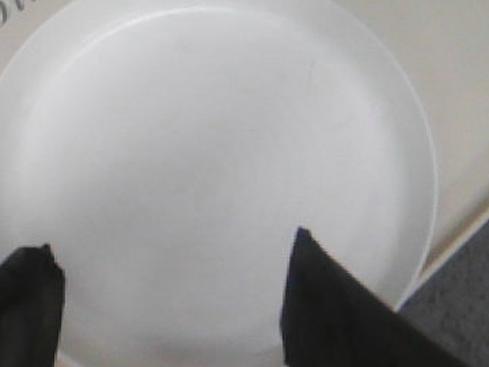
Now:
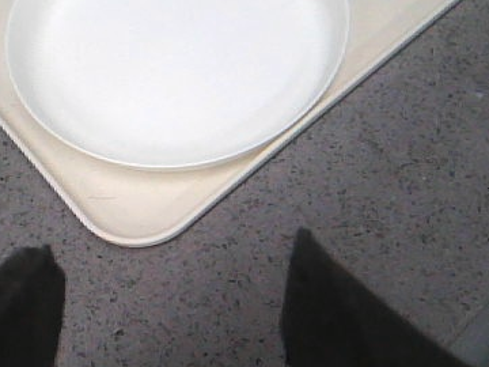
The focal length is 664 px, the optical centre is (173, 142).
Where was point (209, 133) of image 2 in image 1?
[255, 324]
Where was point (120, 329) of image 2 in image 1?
out of view
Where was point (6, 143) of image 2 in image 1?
out of view
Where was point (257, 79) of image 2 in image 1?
hidden
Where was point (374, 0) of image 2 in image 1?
[453, 116]
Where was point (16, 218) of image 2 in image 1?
out of view
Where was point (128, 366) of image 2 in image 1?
out of view
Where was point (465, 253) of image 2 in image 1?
out of view
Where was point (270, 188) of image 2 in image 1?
out of view
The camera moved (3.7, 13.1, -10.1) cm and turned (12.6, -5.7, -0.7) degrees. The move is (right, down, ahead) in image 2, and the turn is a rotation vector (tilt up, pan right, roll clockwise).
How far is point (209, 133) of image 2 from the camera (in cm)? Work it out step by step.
Match in image 1: (255, 324)
Lens distortion: small
Corrected for the turn = (255, 324) rotated by (-12.6, 5.7, 0.7) degrees = (331, 501)
Shift in y = 501 - 133 = 368 px
Pixels from centre = 501 - 142 = 359 px
Depth = (focal length * move down - pixels from centre * move ahead) / shift = (664 * 13.1 - 359 * (-10.1)) / 368 = (8698.4 - (-3625.9)) / 368 = 12324.3 / 368 = 33.5 cm
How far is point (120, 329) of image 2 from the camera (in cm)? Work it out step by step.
Match in image 1: out of view, so can't triangulate
Depth: about 29.5 cm
